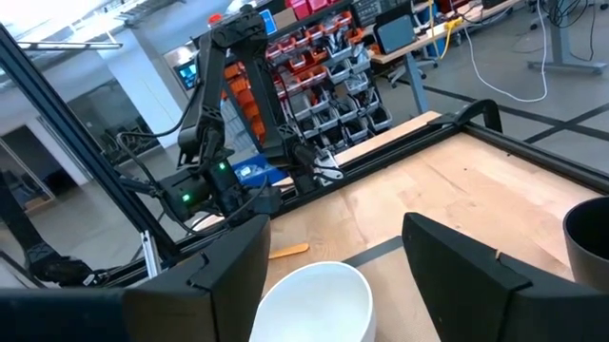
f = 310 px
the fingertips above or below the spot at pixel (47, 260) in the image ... above
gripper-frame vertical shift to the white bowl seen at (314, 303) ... down: 0.252 metres
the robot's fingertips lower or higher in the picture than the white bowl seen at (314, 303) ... higher
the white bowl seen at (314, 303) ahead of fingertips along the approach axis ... 0.228 metres
